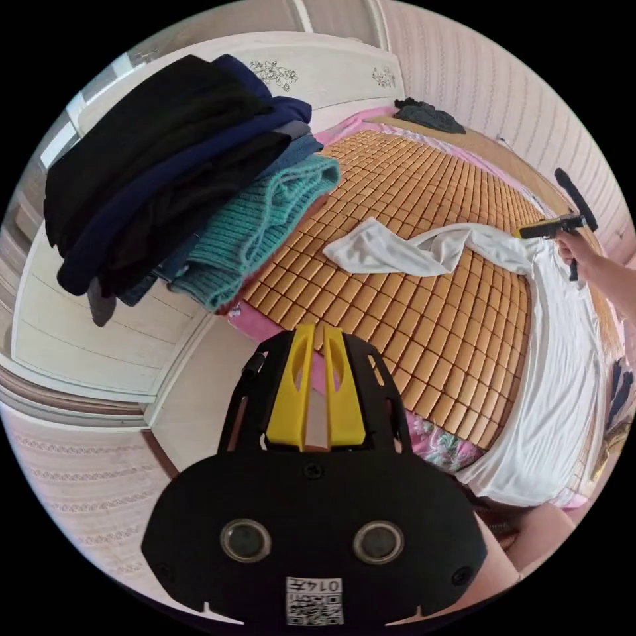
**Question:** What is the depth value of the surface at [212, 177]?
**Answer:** It's about 11.2 centimeters away.

